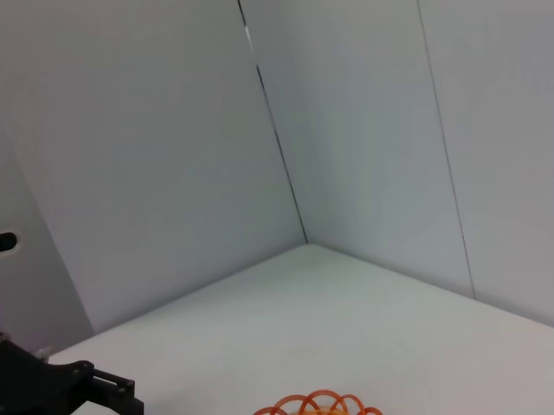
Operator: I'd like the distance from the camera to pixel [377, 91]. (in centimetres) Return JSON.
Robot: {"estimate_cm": 63.0}
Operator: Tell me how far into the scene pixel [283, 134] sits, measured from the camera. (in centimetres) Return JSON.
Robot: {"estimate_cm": 88.8}
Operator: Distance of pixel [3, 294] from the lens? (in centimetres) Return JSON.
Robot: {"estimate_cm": 104.4}
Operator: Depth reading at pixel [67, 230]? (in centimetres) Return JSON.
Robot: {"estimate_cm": 79.1}
